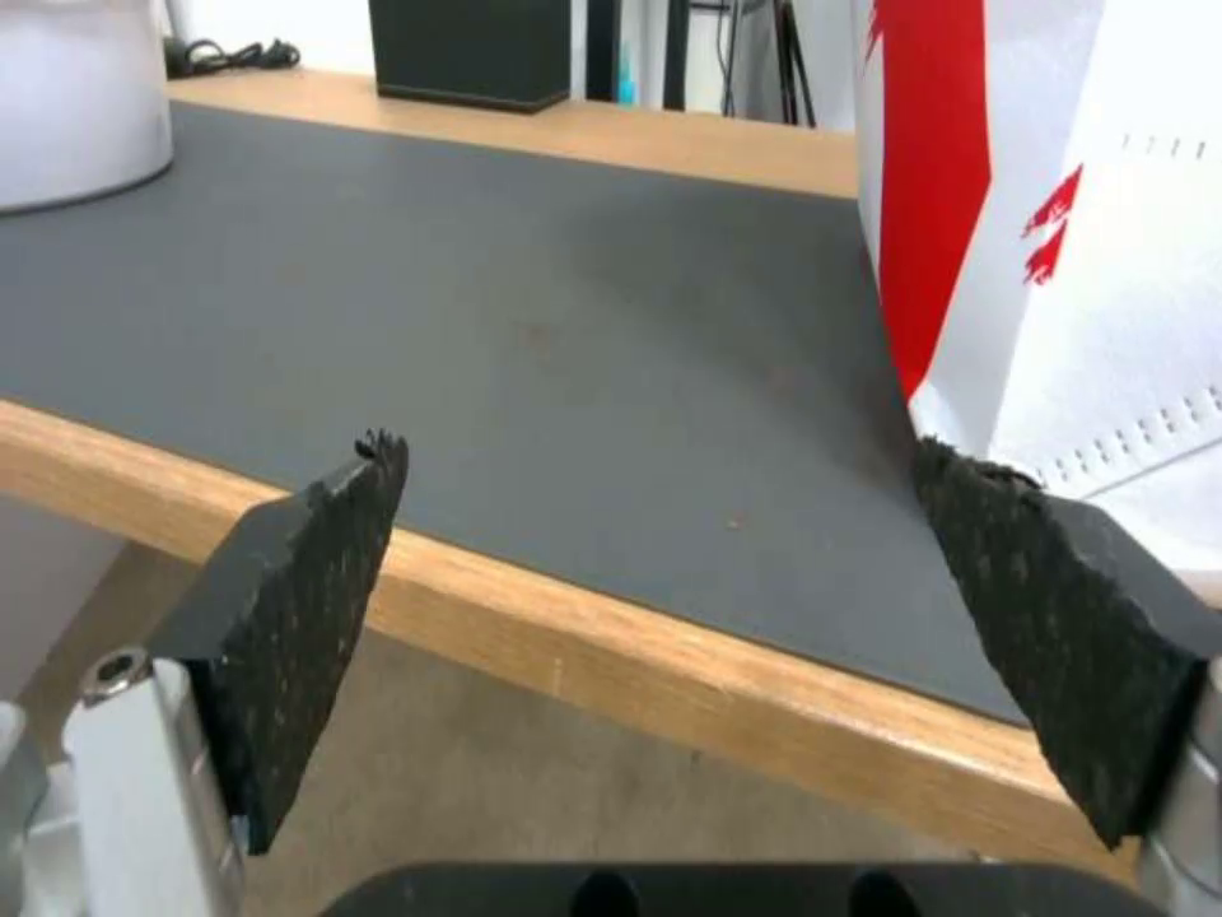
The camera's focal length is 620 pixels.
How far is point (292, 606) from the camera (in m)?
0.088
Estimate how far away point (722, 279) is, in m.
0.387
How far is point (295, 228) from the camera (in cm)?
42.9
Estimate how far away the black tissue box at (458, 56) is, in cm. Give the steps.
Actual span ≈ 22.7 cm
Edges: (374, 56), (569, 56)
Span in pixels = 569 - 374 = 195 px
Depth = focal length · actual span / span in pixels = 620 · 22.7 / 195 = 72.2 cm
